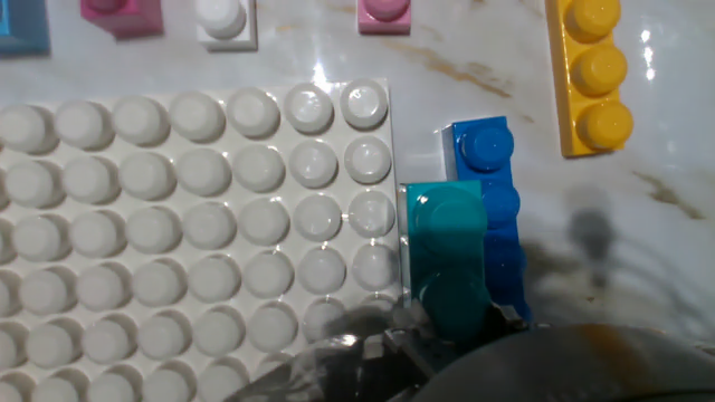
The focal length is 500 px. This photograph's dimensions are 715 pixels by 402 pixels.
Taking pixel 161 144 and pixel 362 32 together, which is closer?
pixel 161 144

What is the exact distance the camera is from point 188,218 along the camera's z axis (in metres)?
0.291

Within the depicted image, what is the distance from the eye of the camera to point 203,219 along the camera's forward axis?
0.290 meters

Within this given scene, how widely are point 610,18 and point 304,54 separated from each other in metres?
0.179

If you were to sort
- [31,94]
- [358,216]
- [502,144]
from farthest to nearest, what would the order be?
1. [31,94]
2. [358,216]
3. [502,144]

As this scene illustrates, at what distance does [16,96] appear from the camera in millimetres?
315

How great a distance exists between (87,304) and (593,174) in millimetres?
319

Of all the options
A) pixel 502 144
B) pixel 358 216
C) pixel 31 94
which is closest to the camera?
pixel 502 144

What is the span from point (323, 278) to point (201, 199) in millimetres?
86

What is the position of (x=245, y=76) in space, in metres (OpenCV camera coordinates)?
(-0.075, -0.080, 0.319)

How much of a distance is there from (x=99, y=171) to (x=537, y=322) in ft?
0.935

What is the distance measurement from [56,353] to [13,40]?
180 millimetres

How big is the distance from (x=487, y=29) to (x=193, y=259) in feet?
0.757

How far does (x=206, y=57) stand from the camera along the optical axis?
1.041ft

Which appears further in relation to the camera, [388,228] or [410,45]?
[410,45]

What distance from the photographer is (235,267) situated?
0.984 ft

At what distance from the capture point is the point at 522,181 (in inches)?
12.90

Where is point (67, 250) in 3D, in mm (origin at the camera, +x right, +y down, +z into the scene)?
(-175, 27, 299)

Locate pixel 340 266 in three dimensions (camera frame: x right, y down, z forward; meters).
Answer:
(-0.014, 0.036, 0.296)

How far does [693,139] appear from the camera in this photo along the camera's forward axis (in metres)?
0.328

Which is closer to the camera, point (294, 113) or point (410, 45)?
point (294, 113)

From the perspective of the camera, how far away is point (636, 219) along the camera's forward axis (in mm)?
331

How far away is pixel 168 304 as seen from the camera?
0.299 meters
